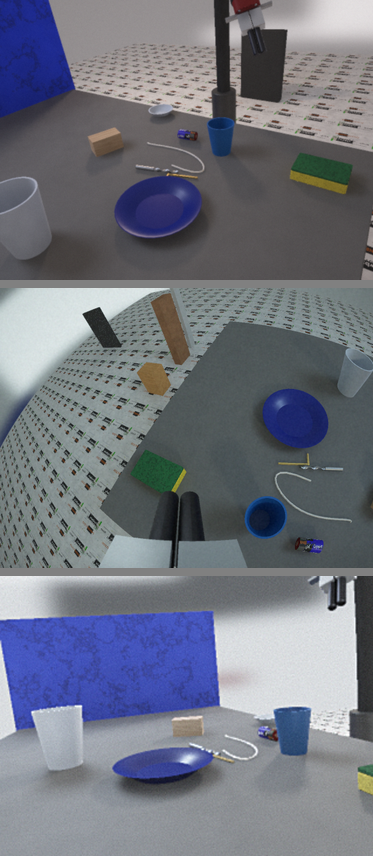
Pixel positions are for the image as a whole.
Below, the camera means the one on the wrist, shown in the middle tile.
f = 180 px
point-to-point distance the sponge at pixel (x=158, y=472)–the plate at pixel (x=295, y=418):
33.7 centimetres.
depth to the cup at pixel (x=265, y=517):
28.2 centimetres.
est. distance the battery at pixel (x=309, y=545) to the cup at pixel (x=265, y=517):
10.2 centimetres.
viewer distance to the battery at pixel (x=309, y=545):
21.2 centimetres.
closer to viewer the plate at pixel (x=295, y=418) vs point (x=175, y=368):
The plate at pixel (x=295, y=418).
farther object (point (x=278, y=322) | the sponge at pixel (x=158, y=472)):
Point (x=278, y=322).
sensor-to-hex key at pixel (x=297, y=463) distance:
31.7 centimetres.
